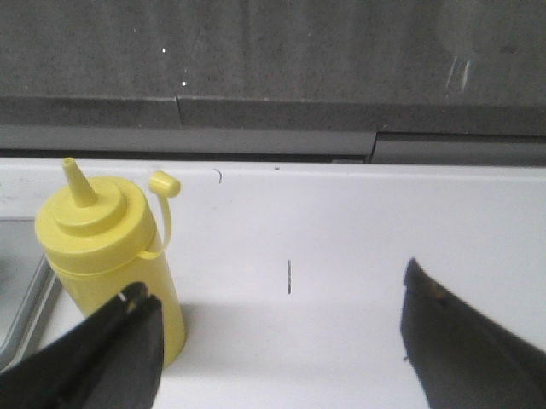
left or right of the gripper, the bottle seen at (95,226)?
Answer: left
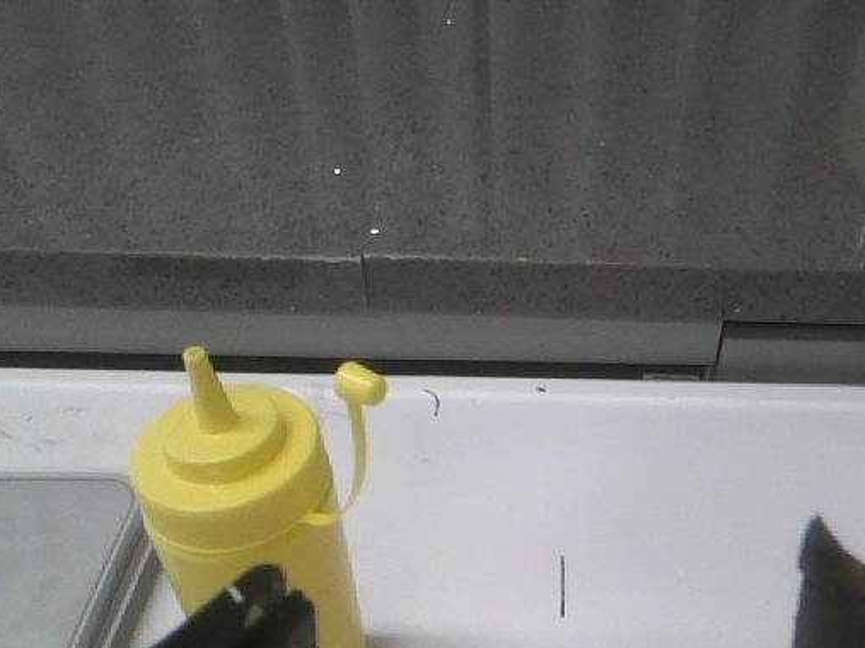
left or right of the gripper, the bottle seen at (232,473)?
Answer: left
